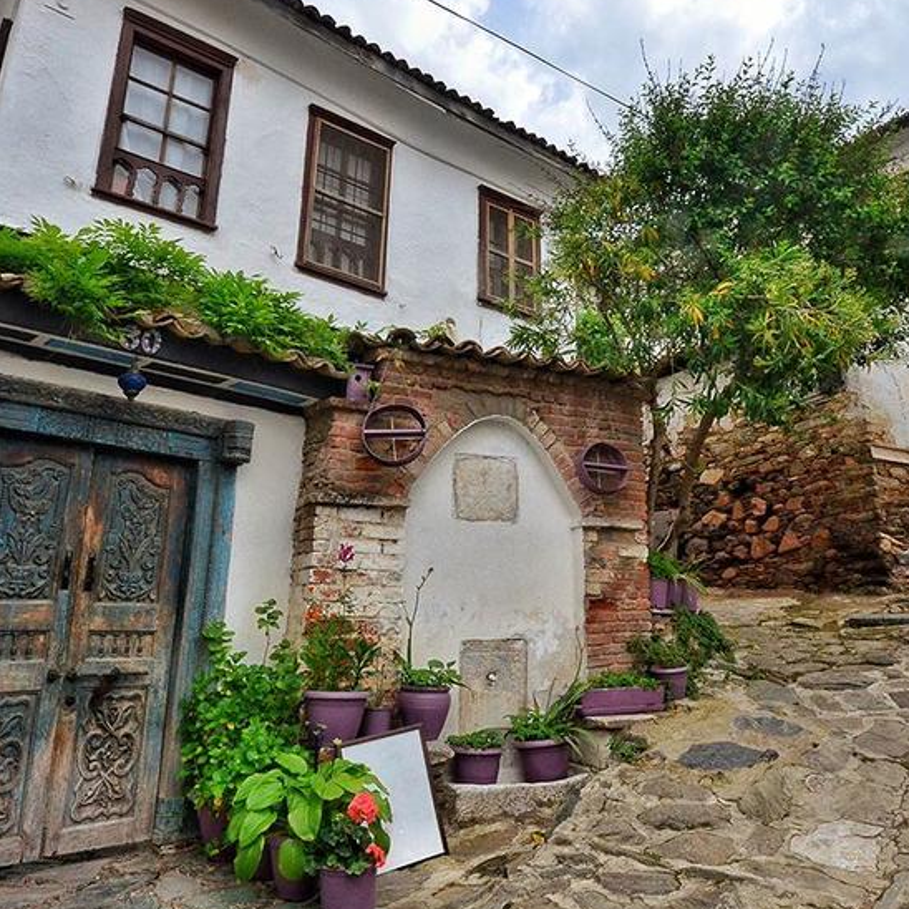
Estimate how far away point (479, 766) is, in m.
5.51
